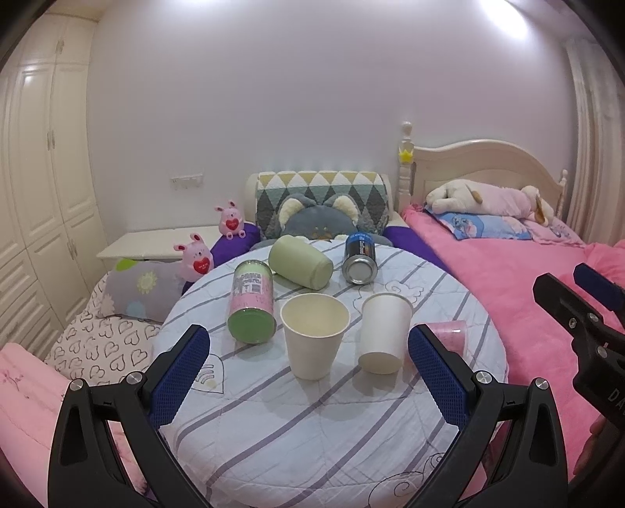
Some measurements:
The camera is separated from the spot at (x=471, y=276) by 0.694 m.
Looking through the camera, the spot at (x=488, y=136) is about 1.083 m away.
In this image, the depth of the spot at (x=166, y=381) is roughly 0.067 m.
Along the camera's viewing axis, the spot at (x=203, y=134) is 1.158 m out.
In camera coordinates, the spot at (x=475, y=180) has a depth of 1.181 m.
